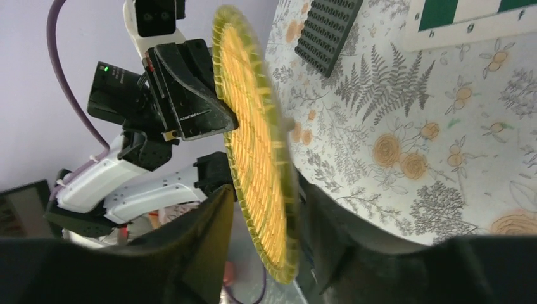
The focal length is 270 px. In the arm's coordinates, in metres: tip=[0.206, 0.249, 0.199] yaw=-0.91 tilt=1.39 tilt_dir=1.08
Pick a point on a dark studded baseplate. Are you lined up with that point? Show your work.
Dark studded baseplate: at (325, 28)
Spot straight below the gripper: (479, 199)
Offset right in the picture ≈ -0.167 m
Offset up in the picture ≈ 0.282 m
Picture right, in the arm's axes = (cos(yaw), sin(yaw)) = (cos(-0.91), sin(-0.91)) = (0.614, -0.790)
Picture up, in the arm's axes = (-sin(yaw), cos(yaw)) = (0.790, 0.614)
Move = offset right × picture right + offset up × picture up = -0.167 × (0.614, -0.790) + 0.282 × (0.790, 0.614) = (0.120, 0.305) m
Target = tip + move = (0.206, 0.249) + (0.120, 0.305) = (0.326, 0.554) m
Distance to move = √(0.120² + 0.305²) = 0.328 m
Lined up (within 0.02 m)? 0.328 ≥ 0.02, so no
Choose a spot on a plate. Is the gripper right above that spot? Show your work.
Plate: at (253, 145)
Spot straight below the gripper: (479, 199)
Offset right in the picture ≈ -0.059 m
Offset up in the picture ≈ 0.041 m
Picture right, in the arm's axes = (cos(yaw), sin(yaw)) = (cos(-0.91), sin(-0.91)) = (0.614, -0.790)
Picture up, in the arm's axes = (-sin(yaw), cos(yaw)) = (0.790, 0.614)
Move = offset right × picture right + offset up × picture up = -0.059 × (0.614, -0.790) + 0.041 × (0.790, 0.614) = (-0.004, 0.072) m
Target = tip + move = (0.206, 0.249) + (-0.004, 0.072) = (0.202, 0.321) m
Distance to move = √((-0.004)² + 0.072²) = 0.072 m
Lined up (within 0.02 m)? 0.072 ≥ 0.02, so no
